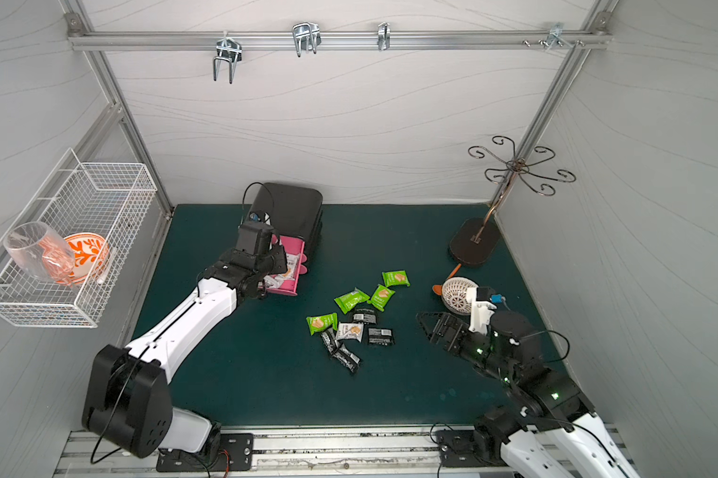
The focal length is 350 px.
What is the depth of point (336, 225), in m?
1.157
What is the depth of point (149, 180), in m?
0.805
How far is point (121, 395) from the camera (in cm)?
41.5
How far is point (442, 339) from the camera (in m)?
0.659
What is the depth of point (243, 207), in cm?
65.6
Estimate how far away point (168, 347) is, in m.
0.464
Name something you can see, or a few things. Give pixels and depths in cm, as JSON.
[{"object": "black cookie packet", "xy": [381, 336], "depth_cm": 91.4}, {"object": "green cookie packet", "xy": [392, 278], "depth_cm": 103.6}, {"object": "black mug tree stand", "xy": [475, 242], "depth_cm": 112.3}, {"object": "orange spoon", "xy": [437, 289], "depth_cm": 100.5}]
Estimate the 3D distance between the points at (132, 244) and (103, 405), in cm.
38.0
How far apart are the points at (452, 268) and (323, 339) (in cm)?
47.3
